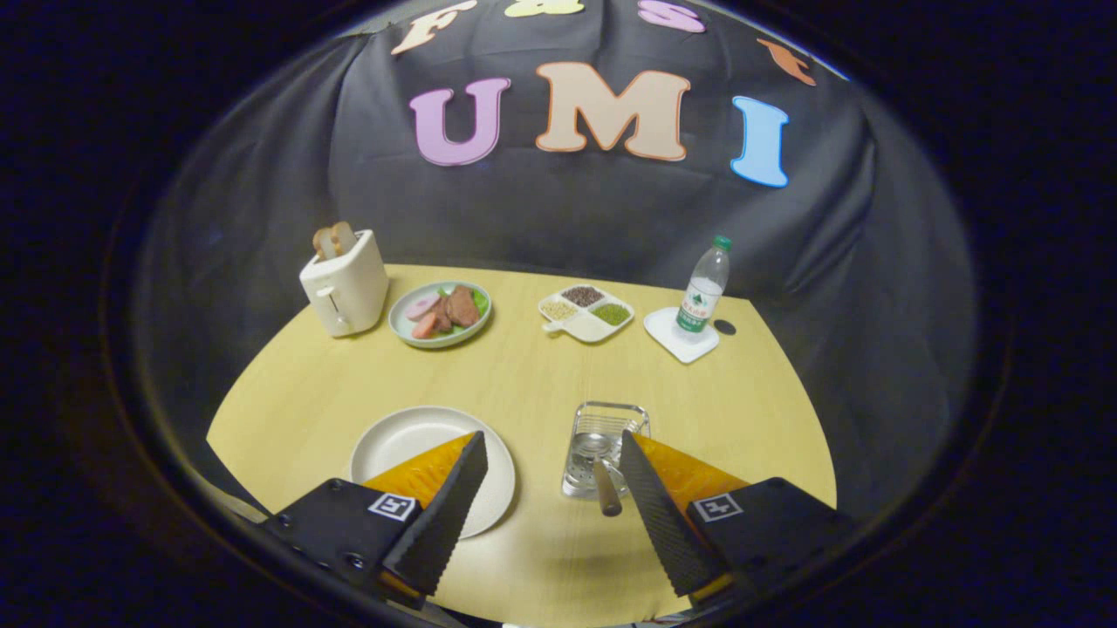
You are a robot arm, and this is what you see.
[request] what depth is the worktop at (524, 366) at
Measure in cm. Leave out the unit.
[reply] 44.9
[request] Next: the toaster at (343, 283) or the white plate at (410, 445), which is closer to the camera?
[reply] white plate
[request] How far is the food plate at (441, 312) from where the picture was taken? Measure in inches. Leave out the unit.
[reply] 19.9
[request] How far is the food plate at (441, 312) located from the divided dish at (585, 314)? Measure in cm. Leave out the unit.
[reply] 27.7
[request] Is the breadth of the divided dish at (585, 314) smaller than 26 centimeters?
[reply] yes
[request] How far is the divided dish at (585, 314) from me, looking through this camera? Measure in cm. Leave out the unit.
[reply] 54.5
